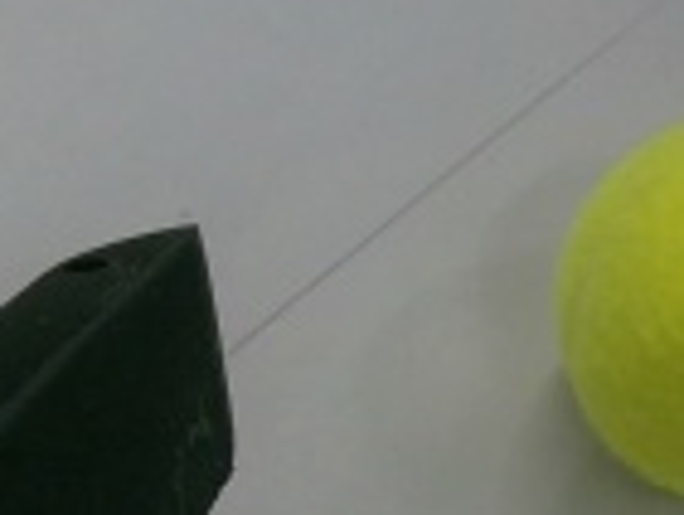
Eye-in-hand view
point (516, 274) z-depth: 21.6cm
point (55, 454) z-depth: 7.7cm
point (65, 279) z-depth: 9.2cm
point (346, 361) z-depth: 20.2cm
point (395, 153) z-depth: 23.5cm
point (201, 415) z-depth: 9.7cm
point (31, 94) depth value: 24.0cm
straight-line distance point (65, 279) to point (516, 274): 13.6cm
